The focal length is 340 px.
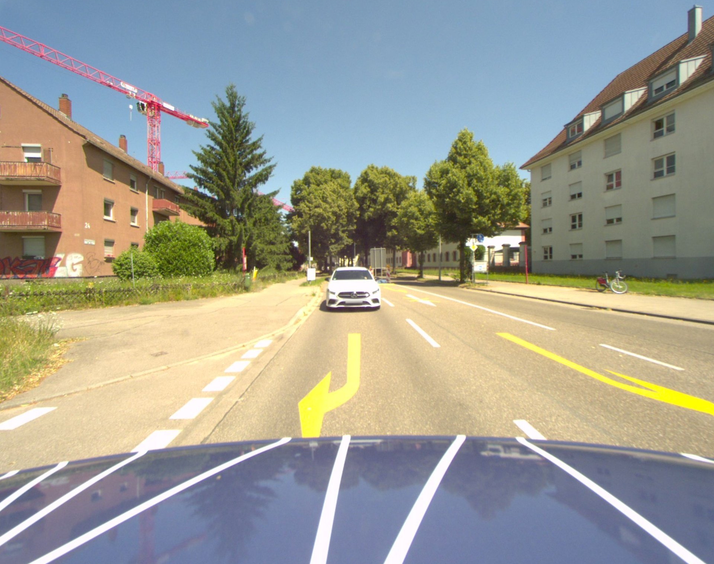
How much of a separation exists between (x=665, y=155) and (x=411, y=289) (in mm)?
19068

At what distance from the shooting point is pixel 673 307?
40.4 feet

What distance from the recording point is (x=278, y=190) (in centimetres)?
3262

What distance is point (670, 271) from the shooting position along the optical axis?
74.8 ft

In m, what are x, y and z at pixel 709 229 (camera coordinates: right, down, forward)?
(20.76, -3.15, 20.51)

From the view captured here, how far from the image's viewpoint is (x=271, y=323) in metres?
8.95

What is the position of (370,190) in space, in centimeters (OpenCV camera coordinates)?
(199, -1358, 4979)

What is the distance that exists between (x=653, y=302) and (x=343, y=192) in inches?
1372

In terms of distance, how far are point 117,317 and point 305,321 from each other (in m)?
6.05

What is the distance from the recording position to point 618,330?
877 centimetres

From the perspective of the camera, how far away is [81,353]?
20.2 ft

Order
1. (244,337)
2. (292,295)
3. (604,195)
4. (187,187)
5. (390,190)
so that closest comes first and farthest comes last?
(244,337) → (292,295) → (604,195) → (187,187) → (390,190)

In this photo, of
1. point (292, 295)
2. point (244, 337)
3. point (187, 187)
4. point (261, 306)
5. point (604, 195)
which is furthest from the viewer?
point (187, 187)

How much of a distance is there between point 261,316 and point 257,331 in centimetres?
185

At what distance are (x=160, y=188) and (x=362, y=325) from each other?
98.2ft

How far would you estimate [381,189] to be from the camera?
5004cm

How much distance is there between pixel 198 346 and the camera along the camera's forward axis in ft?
22.3

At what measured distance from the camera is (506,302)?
15.3m

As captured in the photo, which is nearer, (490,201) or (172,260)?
(490,201)

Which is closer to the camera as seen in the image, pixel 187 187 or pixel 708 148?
pixel 708 148

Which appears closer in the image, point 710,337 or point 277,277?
point 710,337

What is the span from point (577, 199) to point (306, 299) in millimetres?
27774

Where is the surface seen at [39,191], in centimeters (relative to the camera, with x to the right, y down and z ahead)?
(-1866, -531, 1914)
